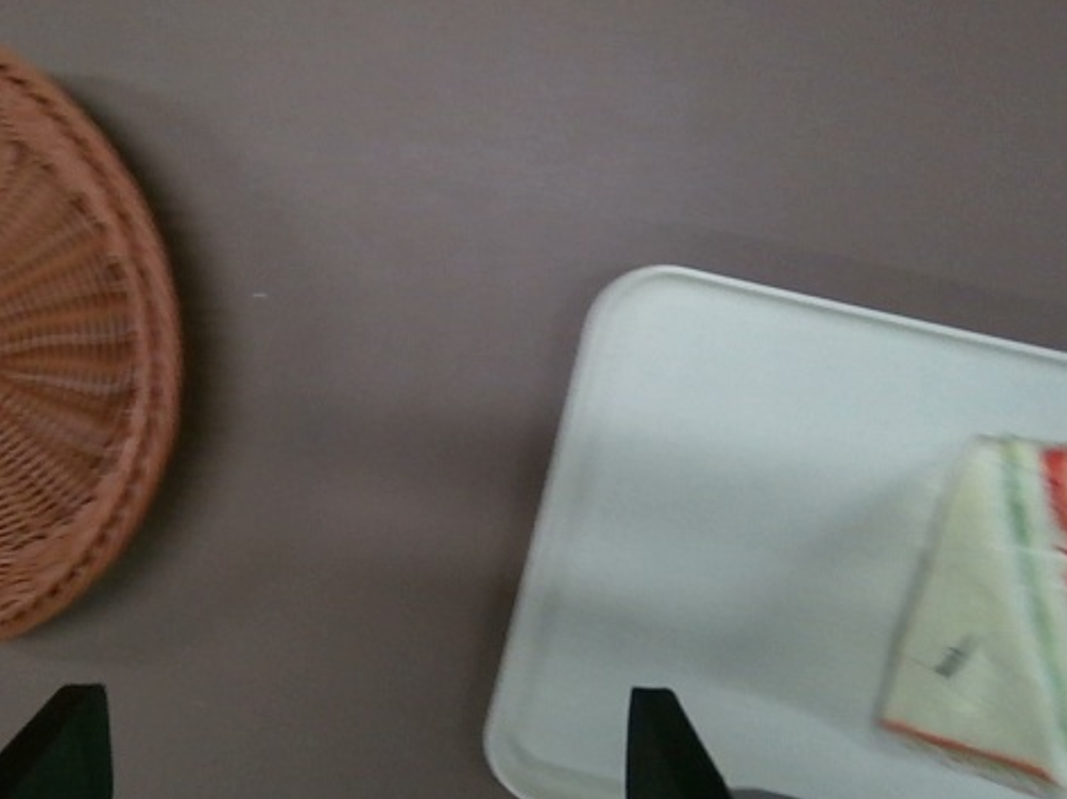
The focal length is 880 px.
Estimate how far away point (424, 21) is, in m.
0.392
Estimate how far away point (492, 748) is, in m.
0.426
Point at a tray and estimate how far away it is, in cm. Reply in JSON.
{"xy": [707, 519], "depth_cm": 40.0}
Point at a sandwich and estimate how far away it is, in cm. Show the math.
Position in the image: (1025, 621)
Opposite edges: (991, 437), (1016, 782)
Size in the image = sqrt((1016 - 991)**2 + (782 - 437)**2) = 346 px
Real size ~ 15.2 cm
Depth = focal length * real size / size in the image = 880 * 15.2 / 346 = 38.7 cm
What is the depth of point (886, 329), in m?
0.377
